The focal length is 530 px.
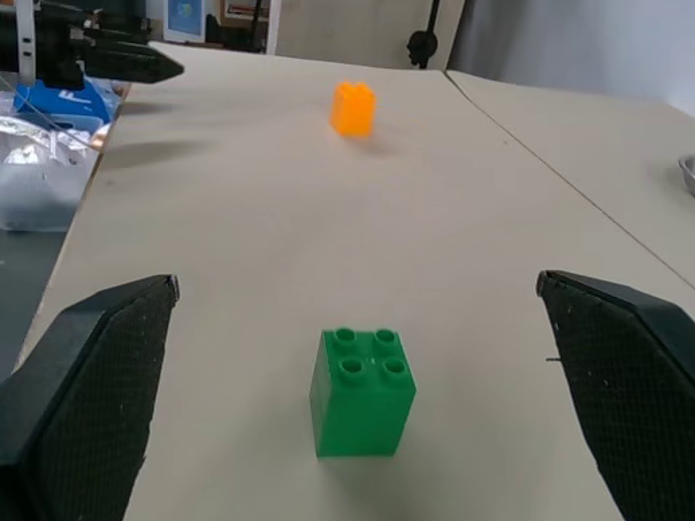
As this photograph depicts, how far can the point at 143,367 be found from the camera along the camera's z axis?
84 millimetres

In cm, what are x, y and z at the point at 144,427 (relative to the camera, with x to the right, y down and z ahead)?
(-3.3, 2.7, 8.4)

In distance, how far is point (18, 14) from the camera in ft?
1.18

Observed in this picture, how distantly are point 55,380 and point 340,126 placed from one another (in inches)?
17.56

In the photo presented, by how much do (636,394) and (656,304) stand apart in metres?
0.01

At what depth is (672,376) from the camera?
6.7 cm

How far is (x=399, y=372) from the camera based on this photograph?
197mm

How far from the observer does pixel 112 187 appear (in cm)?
34.4

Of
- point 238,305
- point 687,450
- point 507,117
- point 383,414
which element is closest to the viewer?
point 687,450

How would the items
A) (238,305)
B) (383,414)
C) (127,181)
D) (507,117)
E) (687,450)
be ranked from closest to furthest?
(687,450) < (383,414) < (238,305) < (127,181) < (507,117)

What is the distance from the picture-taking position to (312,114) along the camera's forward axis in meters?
0.52

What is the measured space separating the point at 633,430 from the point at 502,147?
1.639ft

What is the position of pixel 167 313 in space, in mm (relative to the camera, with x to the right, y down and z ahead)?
(-33, 10, 97)

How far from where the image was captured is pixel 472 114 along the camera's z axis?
0.62 m

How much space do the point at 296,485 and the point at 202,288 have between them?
0.12m

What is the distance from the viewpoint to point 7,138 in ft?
4.33

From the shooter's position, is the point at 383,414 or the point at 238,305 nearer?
the point at 383,414

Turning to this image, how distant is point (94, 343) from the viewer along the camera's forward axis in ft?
0.23

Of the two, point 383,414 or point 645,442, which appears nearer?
point 645,442

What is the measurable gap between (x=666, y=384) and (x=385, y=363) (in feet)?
0.43

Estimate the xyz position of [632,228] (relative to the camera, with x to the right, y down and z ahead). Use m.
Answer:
(0.227, -0.025, 0.426)

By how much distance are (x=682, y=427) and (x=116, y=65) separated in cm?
45.0
